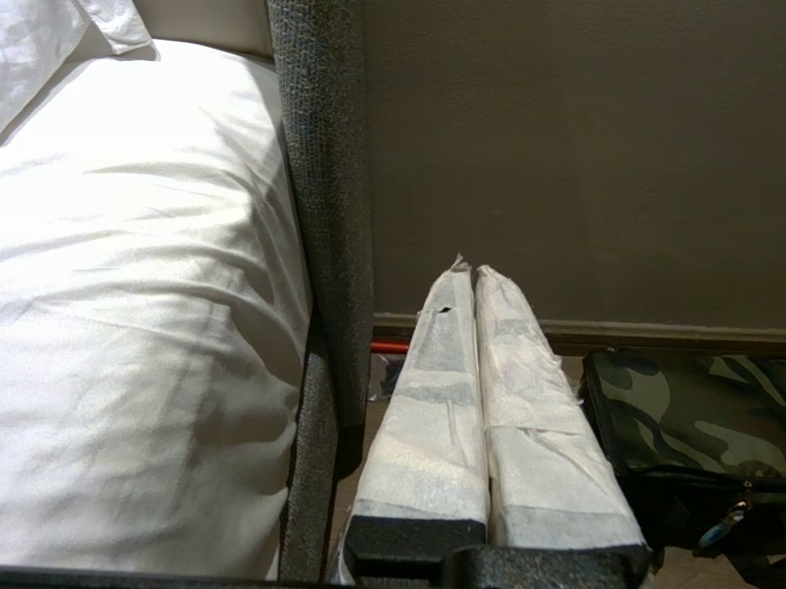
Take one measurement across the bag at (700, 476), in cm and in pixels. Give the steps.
Physical size ≈ 28.0 cm
Edge pixels: (675, 545), (745, 356)
Size in pixels = sqrt((745 - 675)^2 + (545 - 356)^2) = 202 px
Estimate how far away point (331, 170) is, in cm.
45.5
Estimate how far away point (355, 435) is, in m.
0.886
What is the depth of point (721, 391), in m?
0.736
